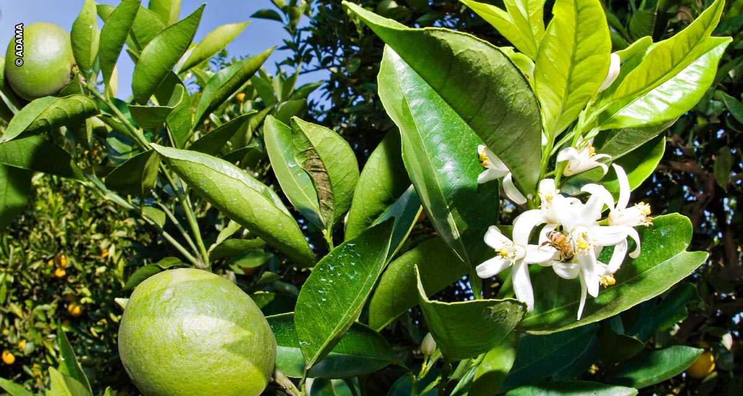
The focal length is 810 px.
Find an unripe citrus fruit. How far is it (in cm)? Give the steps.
Position in the image: (194, 336)
Edge pixels: (122, 317), (275, 357)
Span in pixels = sqrt((275 - 122)^2 + (357 - 317)^2) = 158 px
Physical span: about 6.6 cm
Distance from the camera = focal length * physical span / span in pixels = 810 * 6.6 / 158 = 33.8 cm
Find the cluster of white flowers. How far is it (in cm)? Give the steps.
Position in the image: (564, 229)
Edge pixels: (485, 242), (649, 214)
Span in pixels = sqrt((649 - 485)^2 + (242 - 214)^2) = 166 px
Physical span: about 6.9 cm
Distance from the camera = focal length * physical span / span in pixels = 810 * 6.9 / 166 = 33.7 cm
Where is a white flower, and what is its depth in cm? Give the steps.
Position in the image: (516, 255)
Edge pixels: (516, 297), (519, 215)
Span in pixels = sqrt((519 - 516)^2 + (297 - 215)^2) = 82 px
Physical span: about 3.4 cm
Distance from the camera = focal length * physical span / span in pixels = 810 * 3.4 / 82 = 33.6 cm
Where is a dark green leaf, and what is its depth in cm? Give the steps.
Position in the image: (439, 158)
Edge pixels: (387, 47), (482, 253)
Span in pixels = sqrt((482 - 387)^2 + (253 - 47)^2) = 227 px
Physical span: about 10.3 cm
Distance from the camera = focal length * physical span / span in pixels = 810 * 10.3 / 227 = 36.8 cm
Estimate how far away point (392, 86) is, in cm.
37.3
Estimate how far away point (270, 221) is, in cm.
38.2
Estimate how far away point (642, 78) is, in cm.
33.1
